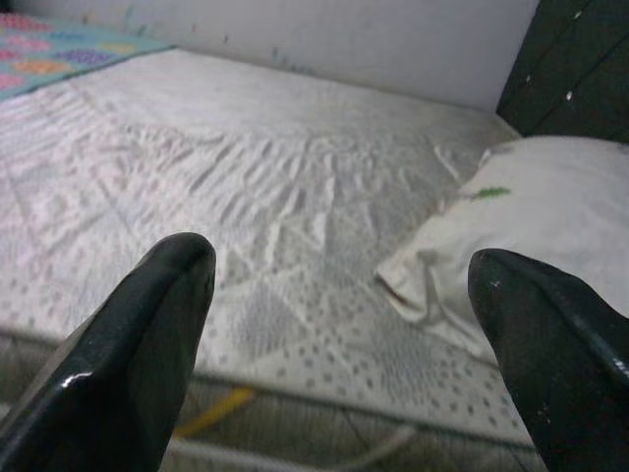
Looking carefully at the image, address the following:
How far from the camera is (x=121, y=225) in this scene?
1.626ft

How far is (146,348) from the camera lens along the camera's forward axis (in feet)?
0.207

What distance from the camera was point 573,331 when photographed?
0.213ft

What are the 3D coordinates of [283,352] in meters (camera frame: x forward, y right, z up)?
(0.374, -0.033, -0.110)

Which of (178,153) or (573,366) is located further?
(178,153)

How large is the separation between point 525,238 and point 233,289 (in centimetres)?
30.4

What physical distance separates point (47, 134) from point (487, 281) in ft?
2.586

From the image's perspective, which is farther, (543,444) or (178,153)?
(178,153)

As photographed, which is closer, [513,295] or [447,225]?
[513,295]

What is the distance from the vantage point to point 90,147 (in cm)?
66.0

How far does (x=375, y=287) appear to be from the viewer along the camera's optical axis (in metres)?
0.483

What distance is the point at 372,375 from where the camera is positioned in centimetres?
37.1

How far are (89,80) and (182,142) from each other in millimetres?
424

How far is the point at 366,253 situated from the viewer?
544 millimetres

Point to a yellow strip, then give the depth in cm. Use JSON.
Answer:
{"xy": [211, 414], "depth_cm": 33.9}

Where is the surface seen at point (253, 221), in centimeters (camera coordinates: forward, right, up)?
(55.6, -9.1, 1.8)

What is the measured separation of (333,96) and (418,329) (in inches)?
38.49

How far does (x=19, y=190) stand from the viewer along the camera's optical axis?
523mm
